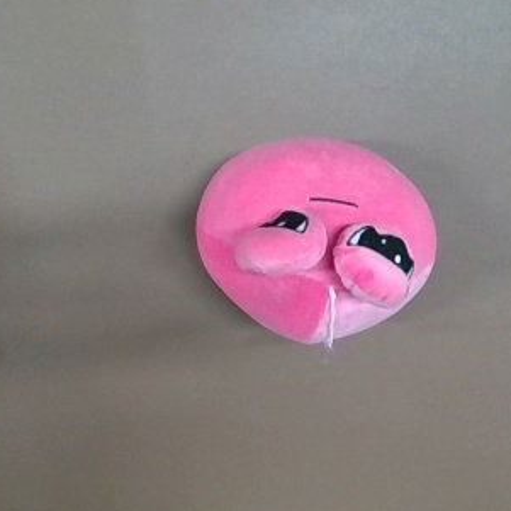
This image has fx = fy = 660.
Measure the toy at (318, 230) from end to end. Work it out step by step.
Real size ~ 15.6 cm
Endpoints: (240, 308), (387, 162)
Apparent size = sqrt((387 - 240)**2 + (308 - 162)**2) = 207 px
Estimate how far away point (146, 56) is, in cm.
54.3
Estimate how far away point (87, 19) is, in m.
0.536
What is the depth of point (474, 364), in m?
0.619
